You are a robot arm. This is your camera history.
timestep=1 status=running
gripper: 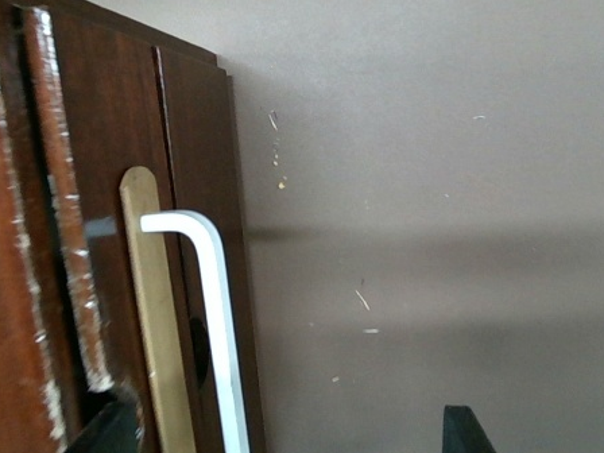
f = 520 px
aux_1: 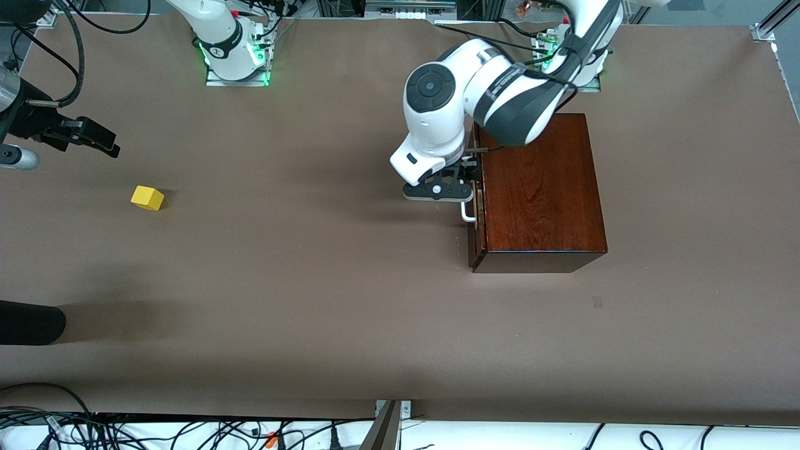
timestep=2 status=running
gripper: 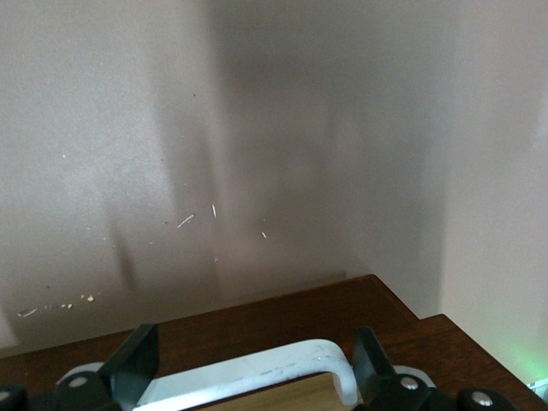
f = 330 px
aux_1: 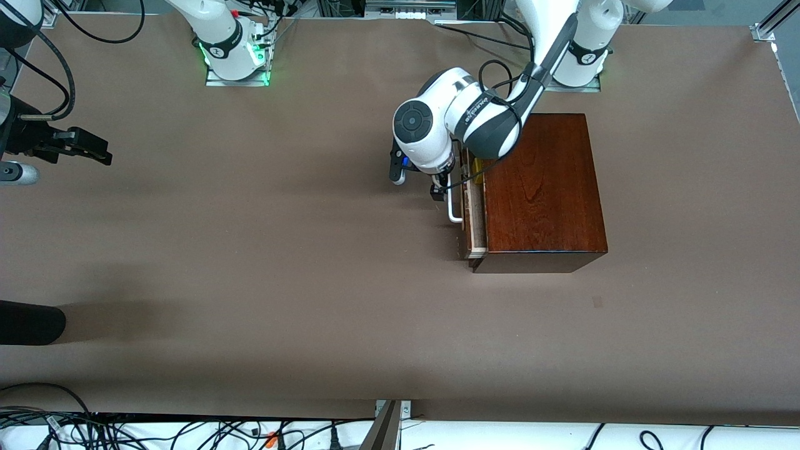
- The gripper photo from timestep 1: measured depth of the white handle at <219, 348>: 0.229 metres
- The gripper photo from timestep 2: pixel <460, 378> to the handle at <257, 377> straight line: 0.137 metres
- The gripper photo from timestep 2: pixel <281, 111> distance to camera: 0.255 metres
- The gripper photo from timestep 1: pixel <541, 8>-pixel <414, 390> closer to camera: pixel <541, 8>
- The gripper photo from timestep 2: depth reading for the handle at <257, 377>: 0.134 metres
